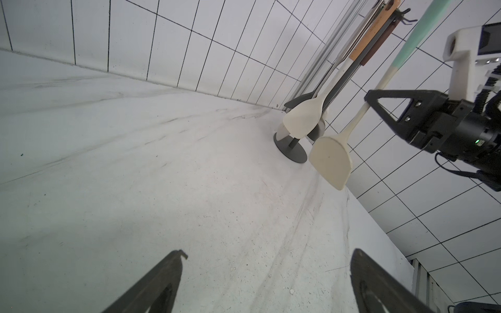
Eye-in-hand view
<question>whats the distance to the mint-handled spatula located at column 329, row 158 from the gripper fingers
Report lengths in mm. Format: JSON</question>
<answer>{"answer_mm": 283}</answer>
